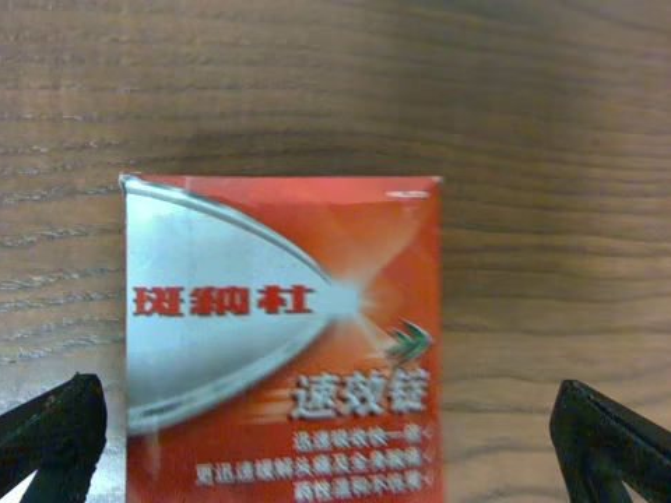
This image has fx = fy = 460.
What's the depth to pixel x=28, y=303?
~11.5 centimetres

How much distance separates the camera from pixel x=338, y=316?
~9.5 centimetres

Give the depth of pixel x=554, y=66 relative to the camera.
~14.9 centimetres

